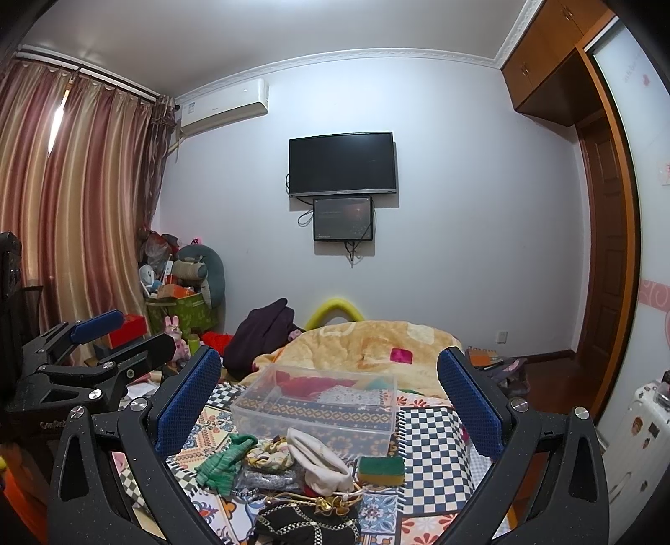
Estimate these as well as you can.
Is the spot at (x=515, y=149) or the spot at (x=447, y=413) the nearer one? Use a full sentence.
Of the spot at (x=515, y=149) and the spot at (x=447, y=413), nearest the camera position is the spot at (x=447, y=413).
Is the spot at (x=206, y=299) or the spot at (x=420, y=149) the nearer one? Use a full sentence.
Of the spot at (x=206, y=299) and the spot at (x=420, y=149), nearest the camera position is the spot at (x=420, y=149).
distance camera the spot at (x=455, y=291)
[metres] Use a full sentence.
The spot at (x=455, y=291) appears at a camera distance of 1.65 m.
